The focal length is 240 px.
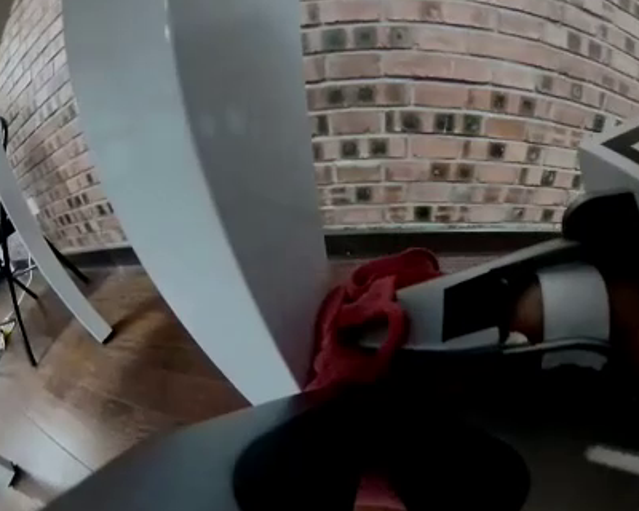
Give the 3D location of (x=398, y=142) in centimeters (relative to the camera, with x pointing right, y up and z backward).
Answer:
(17.3, 26.1, -50.8)

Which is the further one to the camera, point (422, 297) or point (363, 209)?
point (363, 209)

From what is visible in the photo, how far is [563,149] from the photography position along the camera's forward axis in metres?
0.399

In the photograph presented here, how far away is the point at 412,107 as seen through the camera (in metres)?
0.456

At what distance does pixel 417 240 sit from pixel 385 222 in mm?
106

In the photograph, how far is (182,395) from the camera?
0.435 meters

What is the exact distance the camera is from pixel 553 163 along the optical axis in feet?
1.404

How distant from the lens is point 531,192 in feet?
1.605

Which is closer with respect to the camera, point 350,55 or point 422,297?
point 422,297

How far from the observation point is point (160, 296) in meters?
0.713

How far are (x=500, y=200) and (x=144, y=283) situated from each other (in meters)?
1.153

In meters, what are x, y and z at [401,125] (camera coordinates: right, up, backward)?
(0.173, 0.294, -0.483)

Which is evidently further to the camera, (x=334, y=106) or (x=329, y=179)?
(x=329, y=179)

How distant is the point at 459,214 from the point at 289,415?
655 millimetres

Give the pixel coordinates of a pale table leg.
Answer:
(195, 106)

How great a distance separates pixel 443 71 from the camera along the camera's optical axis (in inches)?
15.57

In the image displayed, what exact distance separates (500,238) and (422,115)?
41.7 cm

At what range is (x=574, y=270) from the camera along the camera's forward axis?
0.045 meters
